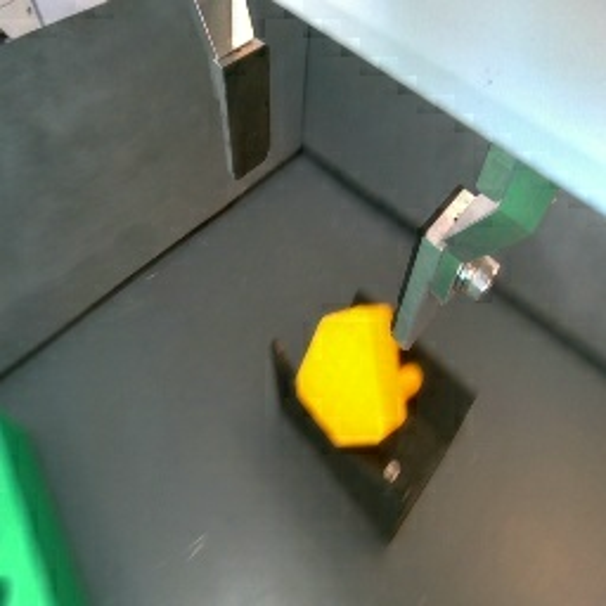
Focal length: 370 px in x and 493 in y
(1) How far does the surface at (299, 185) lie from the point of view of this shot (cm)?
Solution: around 49 cm
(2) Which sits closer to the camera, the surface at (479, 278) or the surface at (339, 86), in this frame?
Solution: the surface at (479, 278)
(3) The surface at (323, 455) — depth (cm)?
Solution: around 29 cm
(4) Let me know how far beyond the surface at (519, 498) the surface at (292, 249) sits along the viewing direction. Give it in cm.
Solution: around 15 cm
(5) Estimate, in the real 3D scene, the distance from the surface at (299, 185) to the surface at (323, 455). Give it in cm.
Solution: around 28 cm
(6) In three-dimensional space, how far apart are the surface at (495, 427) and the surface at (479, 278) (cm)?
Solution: around 25 cm
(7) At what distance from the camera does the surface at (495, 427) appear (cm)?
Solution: around 31 cm
